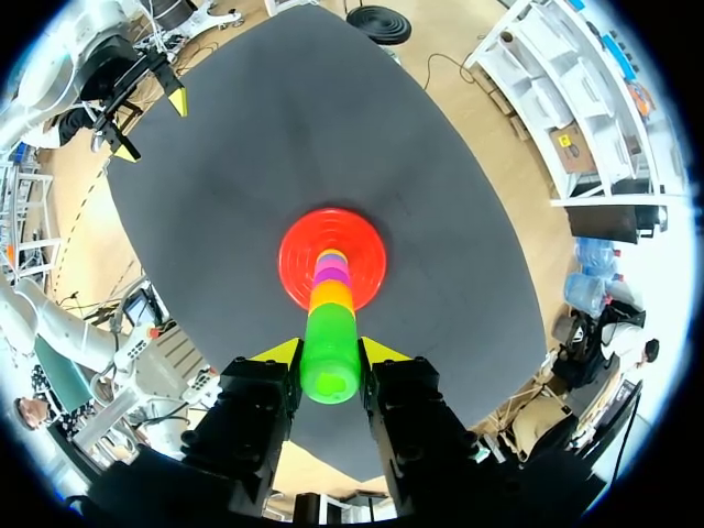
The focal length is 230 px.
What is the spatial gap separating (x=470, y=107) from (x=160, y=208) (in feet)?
5.127

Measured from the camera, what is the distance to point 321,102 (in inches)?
13.57

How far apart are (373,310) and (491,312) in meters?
0.252

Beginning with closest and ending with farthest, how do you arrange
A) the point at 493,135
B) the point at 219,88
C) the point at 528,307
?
the point at 219,88, the point at 528,307, the point at 493,135

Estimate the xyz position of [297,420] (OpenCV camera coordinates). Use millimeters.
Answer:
(-91, 363, 417)

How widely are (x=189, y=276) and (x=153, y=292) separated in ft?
2.284

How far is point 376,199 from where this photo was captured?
14.46 inches

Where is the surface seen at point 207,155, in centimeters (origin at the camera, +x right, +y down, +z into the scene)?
(-24.3, -18.8, 35.2)

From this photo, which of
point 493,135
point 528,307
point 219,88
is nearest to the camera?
point 219,88

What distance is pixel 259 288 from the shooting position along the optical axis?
38.3 cm

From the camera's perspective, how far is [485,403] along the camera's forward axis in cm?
41.7

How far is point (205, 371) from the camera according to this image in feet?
1.838

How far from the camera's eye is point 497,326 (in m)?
0.394

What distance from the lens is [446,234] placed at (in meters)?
0.374

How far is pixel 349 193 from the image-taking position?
36.6 centimetres

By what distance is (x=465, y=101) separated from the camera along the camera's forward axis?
102.2 cm

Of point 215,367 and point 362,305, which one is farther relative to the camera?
point 215,367

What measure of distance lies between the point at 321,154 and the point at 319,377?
1.152 feet

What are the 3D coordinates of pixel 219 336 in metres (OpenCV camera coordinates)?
(-0.233, 0.155, 0.394)

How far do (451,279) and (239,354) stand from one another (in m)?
0.426

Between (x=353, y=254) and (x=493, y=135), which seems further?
(x=493, y=135)

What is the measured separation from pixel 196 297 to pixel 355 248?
0.316 metres

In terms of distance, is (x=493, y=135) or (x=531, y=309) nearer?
(x=531, y=309)
